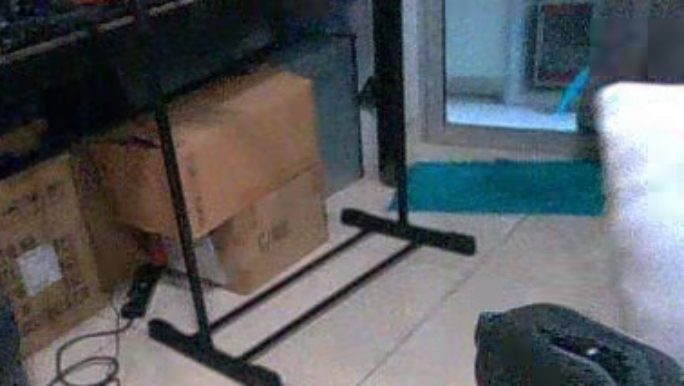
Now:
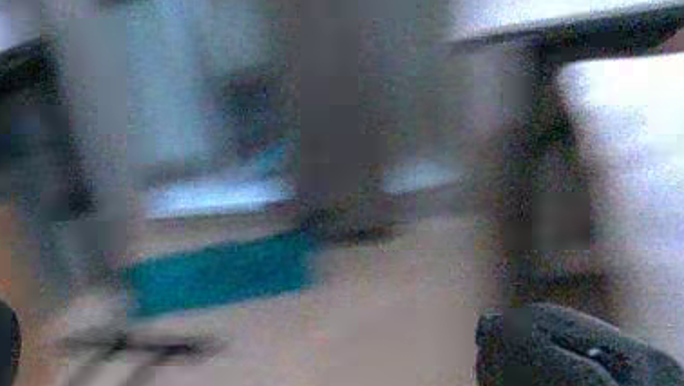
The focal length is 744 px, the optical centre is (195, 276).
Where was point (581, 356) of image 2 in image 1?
on the gripper
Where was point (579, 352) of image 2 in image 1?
on the gripper
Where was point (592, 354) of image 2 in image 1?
on the gripper
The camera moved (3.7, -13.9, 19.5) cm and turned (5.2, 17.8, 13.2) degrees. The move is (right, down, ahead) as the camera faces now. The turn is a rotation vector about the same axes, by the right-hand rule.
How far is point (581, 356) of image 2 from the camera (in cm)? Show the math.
Match in image 1: it moves with the camera, so can't triangulate
Depth by eye ≈ 7.7 cm
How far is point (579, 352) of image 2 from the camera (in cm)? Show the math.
Match in image 1: it moves with the camera, so can't triangulate
Depth by eye ≈ 7.7 cm
